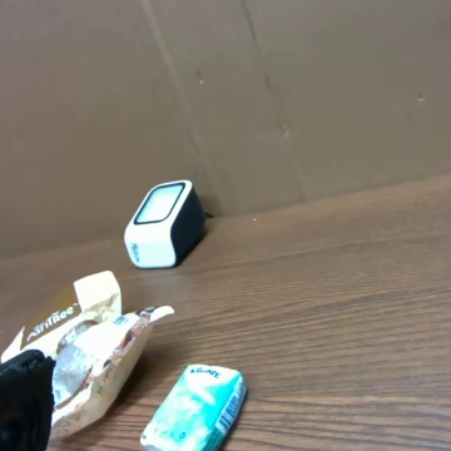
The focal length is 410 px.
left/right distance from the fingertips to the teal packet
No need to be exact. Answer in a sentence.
With respect to the gripper tips, the lateral displacement of the teal packet is 6 centimetres left.
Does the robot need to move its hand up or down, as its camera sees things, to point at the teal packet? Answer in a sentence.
To face the teal packet head-on, the arm should shift in its camera frame down.
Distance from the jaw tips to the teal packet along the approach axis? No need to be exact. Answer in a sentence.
Counting only the direction the gripper points, the teal packet is ahead of the jaw tips by 13 centimetres.
